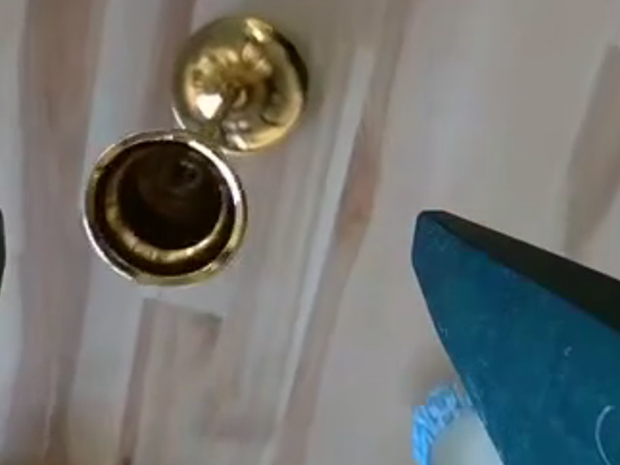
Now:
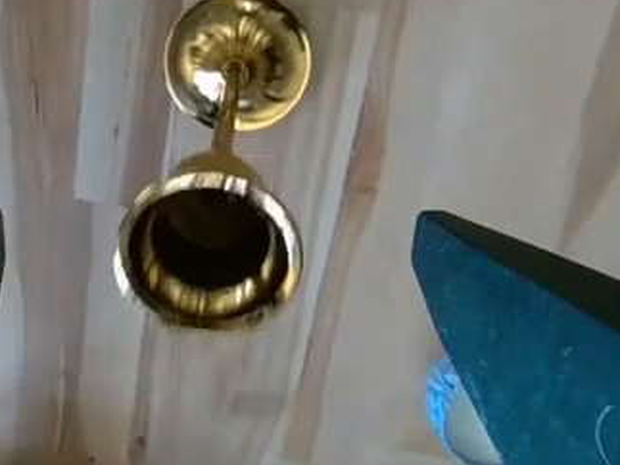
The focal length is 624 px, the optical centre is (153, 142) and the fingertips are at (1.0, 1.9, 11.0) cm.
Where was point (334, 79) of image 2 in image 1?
[331, 108]
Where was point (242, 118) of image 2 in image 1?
[242, 138]
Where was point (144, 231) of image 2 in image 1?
[110, 186]
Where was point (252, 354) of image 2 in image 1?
[242, 379]
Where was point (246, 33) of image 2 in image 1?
[248, 59]
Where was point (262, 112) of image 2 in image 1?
[259, 133]
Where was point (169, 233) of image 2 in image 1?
[139, 200]
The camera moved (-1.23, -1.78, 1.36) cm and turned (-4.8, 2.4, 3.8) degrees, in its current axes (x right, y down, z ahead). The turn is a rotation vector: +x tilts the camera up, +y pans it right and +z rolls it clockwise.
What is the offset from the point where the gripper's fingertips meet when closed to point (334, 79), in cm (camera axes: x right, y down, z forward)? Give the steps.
Same point in image 1: (331, 108)
Lens distortion: small
With the camera's turn undone = (331, 108) rotated by (4.8, -2.4, -3.8) degrees = (300, 45)
Parallax in x = 300 - 334 = -34 px
Pixels from centre = 300 - 153 = 147 px
Depth = (focal length × move right - pixels from centre × move ahead) / parallax = (624 × (-1.23) - 147 × 1.36) / (-34) = (-767.52 - 199.92) / (-34) = -967.44 / (-34) = 28.5 cm
Right of the camera = (x - centre x) × depth / focal length = (334 - 153) × 28.5 / 624 = 8.3 cm
Down from the camera = (y - centre y) × depth / focal length = (79 - 142) × 28.5 / 624 = -2.9 cm
Offset = (right, down, depth) - fingertips = (8.3, -2.9, 28.5) - (1.0, 1.9, 11.0) = (7.3, -4.8, 17.5) cm
Between the fingers? no
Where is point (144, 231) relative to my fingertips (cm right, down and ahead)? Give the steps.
Same point in image 1: (110, 186)
Lens distortion: small
With the camera's turn undone = (110, 186) rotated by (4.8, -2.4, -3.8) degrees = (85, 137)
Parallax in y = 137 - 231 = -94 px
Pixels from centre = 137 - 142 = -5 px
Depth = (focal length × move down - pixels from centre × move ahead) / parallax = (624 × (-1.78) - (-5) × 1.36) / (-94) = (-1110.72 - (-6.8)) / (-94) = -1103.92 / (-94) = 11.7 cm
Right of the camera = (x - centre x) × depth / focal length = (144 - 153) × 11.7 / 624 = -0.2 cm
Down from the camera = (y - centre y) × depth / focal length = (231 - 142) × 11.7 / 624 = 1.7 cm
Offset = (right, down, depth) - fingertips = (-0.2, 1.7, 11.7) - (1.0, 1.9, 11.0) = (-1.2, -0.2, 0.7) cm
Between the fingers? maybe
